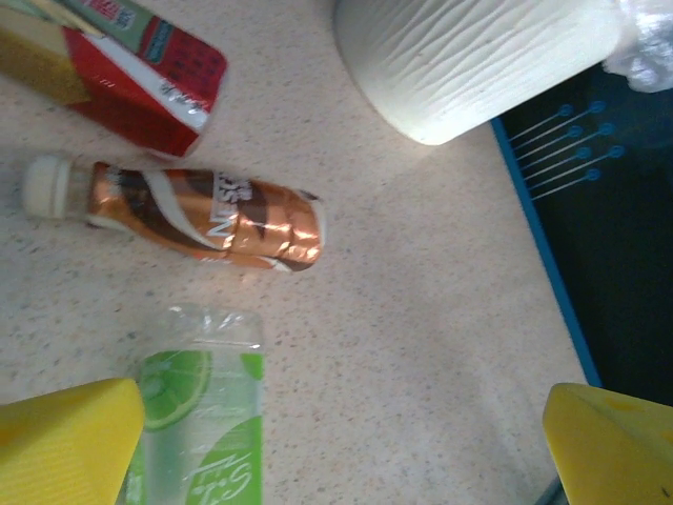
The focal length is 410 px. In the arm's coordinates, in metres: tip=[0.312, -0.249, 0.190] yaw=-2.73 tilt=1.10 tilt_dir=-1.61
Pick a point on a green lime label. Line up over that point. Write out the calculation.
Green lime label: pixel (200, 421)
Going straight down, the gripper lands at: (162, 424)
Offset right in the image: about 0.015 m
Offset up in the image: about 0.002 m
Image right, in the arm's axes = (cos(yaw), sin(yaw)) = (cos(-2.73), sin(-2.73)) = (-0.916, -0.400)
Image up, in the arm's axes = (-sin(yaw), cos(yaw)) = (0.400, -0.916)
Move = offset right * image right + offset up * image up = 0.015 * (-0.916, -0.400) + 0.002 * (0.400, -0.916) = (-0.013, -0.008) m
Target = tip + move = (0.312, -0.249) + (-0.013, -0.008) = (0.299, -0.257) m
Distance to move = sqrt((-0.013)^2 + (-0.008)^2) = 0.015 m
Lined up before the move (within 0.02 m)? 0.015 < 0.02, so yes
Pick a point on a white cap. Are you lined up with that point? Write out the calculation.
White cap: pixel (46, 187)
Going straight down, the gripper lands at: (162, 424)
Offset right in the image: about -0.070 m
Offset up in the image: about 0.106 m
Image right, in the arm's axes = (cos(yaw), sin(yaw)) = (cos(-2.73), sin(-2.73)) = (-0.916, -0.400)
Image up, in the arm's axes = (-sin(yaw), cos(yaw)) = (0.400, -0.916)
Move = offset right * image right + offset up * image up = -0.070 * (-0.916, -0.400) + 0.106 * (0.400, -0.916) = (0.107, -0.069) m
Target = tip + move = (0.312, -0.249) + (0.107, -0.069) = (0.419, -0.318) m
Distance to move = sqrt(0.107^2 + (-0.069)^2) = 0.127 m
Lined up (within 0.02 m)? 0.127 >= 0.02, so no
